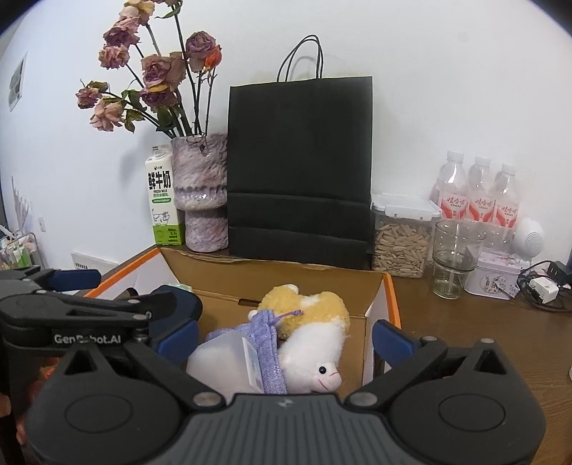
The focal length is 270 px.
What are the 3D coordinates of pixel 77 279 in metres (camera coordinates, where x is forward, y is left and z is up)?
(0.187, 0.191, -0.019)

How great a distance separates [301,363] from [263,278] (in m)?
0.150

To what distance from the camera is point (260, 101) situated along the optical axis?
0.390 m

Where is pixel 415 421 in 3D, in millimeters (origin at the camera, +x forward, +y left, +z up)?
(44, -28, -35)

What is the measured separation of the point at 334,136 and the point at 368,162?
6.5cm

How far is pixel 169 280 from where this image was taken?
1.229ft

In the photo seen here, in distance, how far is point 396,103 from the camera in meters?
0.405

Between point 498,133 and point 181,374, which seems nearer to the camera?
point 181,374

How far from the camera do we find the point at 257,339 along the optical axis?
0.242 m

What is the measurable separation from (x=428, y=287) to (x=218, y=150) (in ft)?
1.469

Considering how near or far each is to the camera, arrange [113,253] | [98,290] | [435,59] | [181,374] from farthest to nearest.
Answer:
1. [113,253]
2. [435,59]
3. [98,290]
4. [181,374]

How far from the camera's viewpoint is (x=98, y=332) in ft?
0.314

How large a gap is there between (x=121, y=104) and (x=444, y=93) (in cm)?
61.5

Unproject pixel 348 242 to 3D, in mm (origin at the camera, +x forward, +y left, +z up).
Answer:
(427, -101, 26)

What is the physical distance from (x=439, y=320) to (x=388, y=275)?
120 millimetres

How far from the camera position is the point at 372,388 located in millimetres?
60

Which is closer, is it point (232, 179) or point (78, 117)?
point (232, 179)

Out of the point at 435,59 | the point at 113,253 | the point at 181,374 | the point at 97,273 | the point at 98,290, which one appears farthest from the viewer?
the point at 113,253

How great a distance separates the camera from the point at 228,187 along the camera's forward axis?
1.519 ft

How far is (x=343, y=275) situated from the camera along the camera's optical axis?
31.1cm

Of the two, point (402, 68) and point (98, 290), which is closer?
point (98, 290)

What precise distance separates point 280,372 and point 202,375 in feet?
0.216

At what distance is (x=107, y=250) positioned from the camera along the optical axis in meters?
0.843
